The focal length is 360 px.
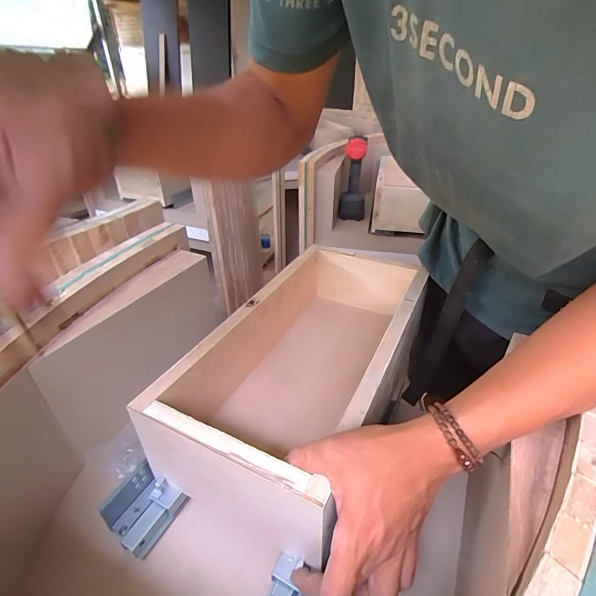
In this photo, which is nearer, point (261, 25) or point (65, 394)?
point (261, 25)

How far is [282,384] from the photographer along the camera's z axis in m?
0.490

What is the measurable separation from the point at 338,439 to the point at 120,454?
292 millimetres

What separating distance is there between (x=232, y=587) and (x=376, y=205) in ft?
2.902

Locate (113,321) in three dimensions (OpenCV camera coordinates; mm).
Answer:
(-220, 28, 428)

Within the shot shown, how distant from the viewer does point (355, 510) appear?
24.9 cm

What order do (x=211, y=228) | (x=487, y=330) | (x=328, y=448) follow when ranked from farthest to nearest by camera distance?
(x=211, y=228) → (x=487, y=330) → (x=328, y=448)

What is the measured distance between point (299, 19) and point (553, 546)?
375 millimetres

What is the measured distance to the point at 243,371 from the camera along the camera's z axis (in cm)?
47.8

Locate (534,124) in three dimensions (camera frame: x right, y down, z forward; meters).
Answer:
(0.118, -0.086, 0.180)

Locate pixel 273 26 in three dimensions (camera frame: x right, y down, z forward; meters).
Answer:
(-0.019, -0.211, 0.283)

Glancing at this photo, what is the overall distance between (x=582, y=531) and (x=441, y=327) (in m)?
0.313

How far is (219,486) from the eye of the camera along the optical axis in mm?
321

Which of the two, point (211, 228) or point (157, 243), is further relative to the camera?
point (211, 228)

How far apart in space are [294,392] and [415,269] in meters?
0.257

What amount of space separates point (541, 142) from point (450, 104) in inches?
2.48

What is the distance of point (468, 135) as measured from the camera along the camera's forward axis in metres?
0.223

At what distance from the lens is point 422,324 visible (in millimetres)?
548

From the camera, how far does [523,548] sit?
20.8 centimetres

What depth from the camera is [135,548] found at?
1.125 ft

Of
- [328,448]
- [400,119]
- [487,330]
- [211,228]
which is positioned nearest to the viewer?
[328,448]

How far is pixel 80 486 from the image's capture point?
42.4 cm

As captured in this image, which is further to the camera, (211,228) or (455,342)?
(211,228)
